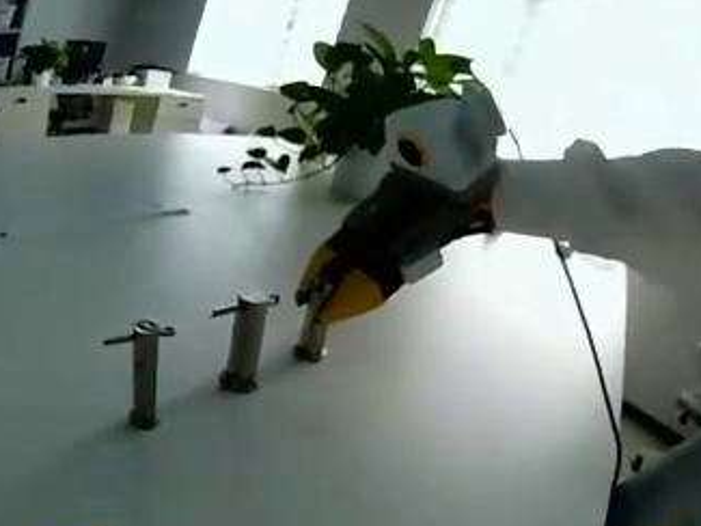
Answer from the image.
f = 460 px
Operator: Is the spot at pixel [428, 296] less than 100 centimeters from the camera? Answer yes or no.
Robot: yes
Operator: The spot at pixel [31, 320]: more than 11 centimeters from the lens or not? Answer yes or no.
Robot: yes
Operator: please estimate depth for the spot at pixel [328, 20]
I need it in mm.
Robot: 3138
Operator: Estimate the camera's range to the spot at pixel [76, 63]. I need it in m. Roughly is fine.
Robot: 3.00
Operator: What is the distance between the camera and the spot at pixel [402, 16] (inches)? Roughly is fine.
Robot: 105
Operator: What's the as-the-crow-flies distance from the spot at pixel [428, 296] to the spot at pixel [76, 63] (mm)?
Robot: 3802
